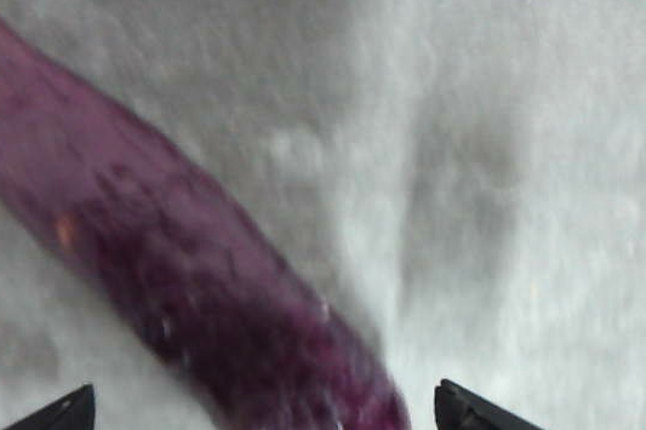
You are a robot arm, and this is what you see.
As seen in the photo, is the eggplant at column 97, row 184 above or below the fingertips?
above
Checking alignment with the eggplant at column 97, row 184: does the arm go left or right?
left
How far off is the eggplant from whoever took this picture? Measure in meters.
0.117 meters
